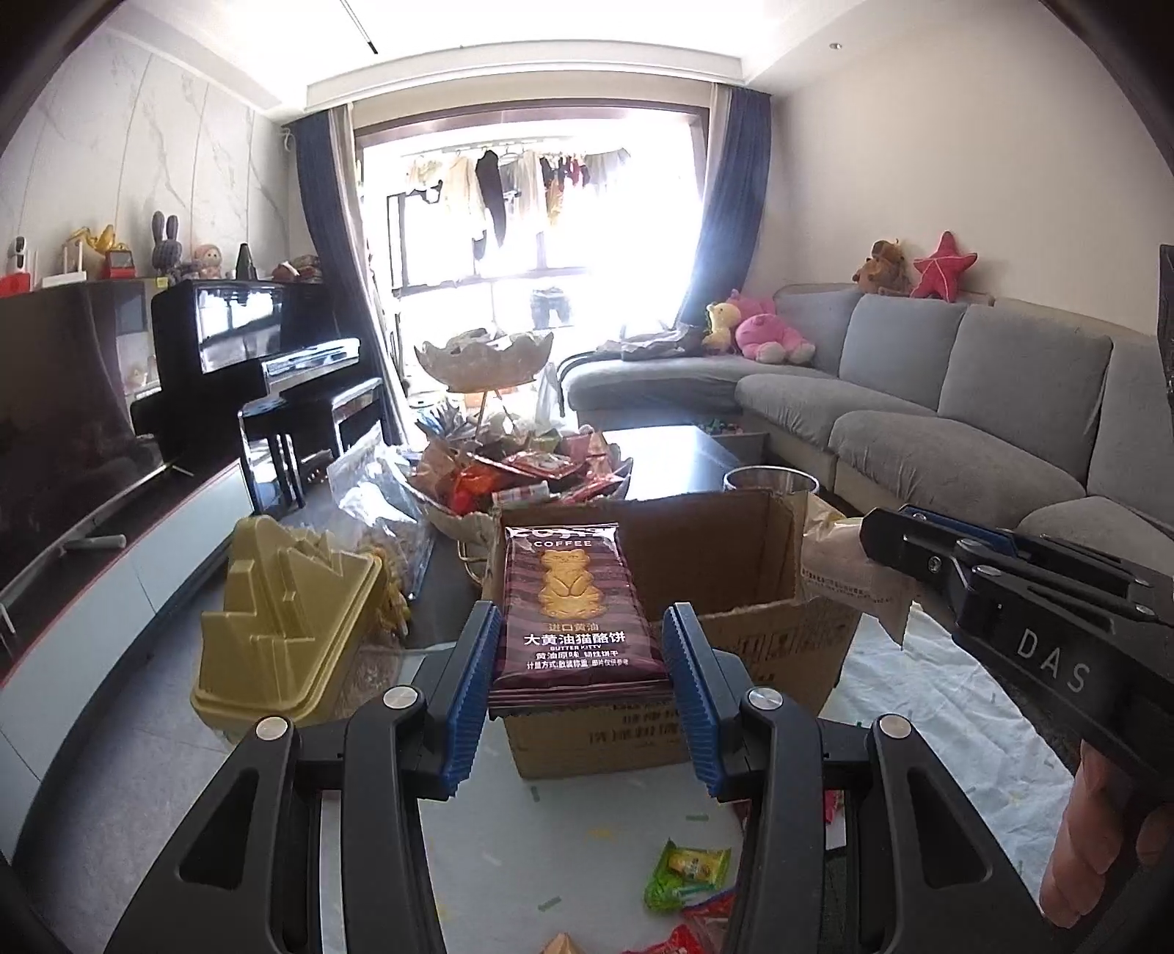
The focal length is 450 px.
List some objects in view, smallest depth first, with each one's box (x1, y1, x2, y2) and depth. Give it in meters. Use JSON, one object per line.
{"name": "yellow plastic container", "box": [191, 517, 387, 737], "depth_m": 0.265}
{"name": "cardboard box", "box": [483, 490, 860, 779], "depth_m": 0.379}
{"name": "red candy wrapper", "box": [559, 473, 623, 503], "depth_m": 0.507}
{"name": "snack bowl", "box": [415, 333, 553, 393], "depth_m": 0.526}
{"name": "clear plastic bag", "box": [327, 426, 433, 600], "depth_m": 0.527}
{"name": "red candy wrapper", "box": [502, 451, 585, 482], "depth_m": 0.569}
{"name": "clear plastic bag", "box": [533, 363, 567, 434], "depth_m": 0.827}
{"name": "pink plush toy", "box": [734, 313, 815, 365], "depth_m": 2.121}

